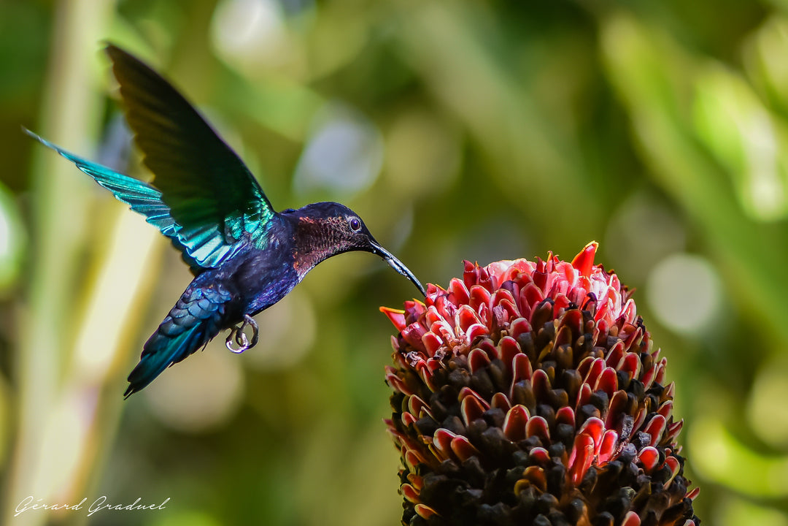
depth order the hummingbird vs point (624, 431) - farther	The hummingbird.
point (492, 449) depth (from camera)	30.5 centimetres.
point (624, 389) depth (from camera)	31.1 centimetres.
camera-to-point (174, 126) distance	33.6 centimetres.
